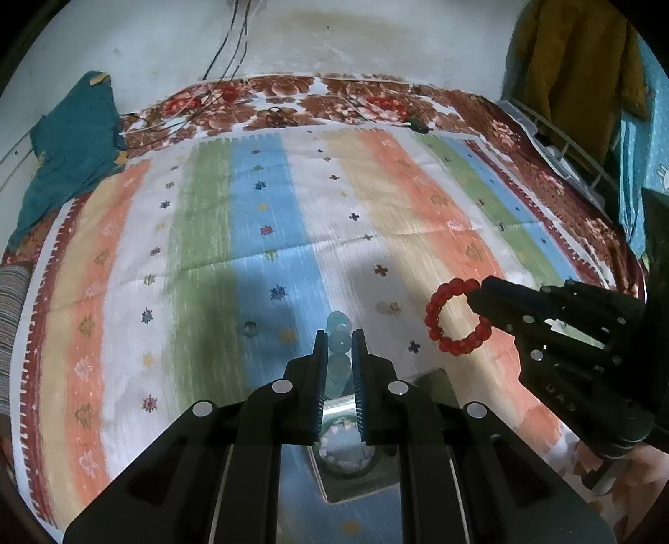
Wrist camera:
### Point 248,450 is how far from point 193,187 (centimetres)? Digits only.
49.7

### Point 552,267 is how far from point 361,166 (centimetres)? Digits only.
48.3

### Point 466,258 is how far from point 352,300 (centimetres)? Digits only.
21.7

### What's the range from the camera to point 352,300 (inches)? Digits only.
12.8

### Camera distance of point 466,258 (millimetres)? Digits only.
395

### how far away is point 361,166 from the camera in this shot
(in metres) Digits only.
0.506

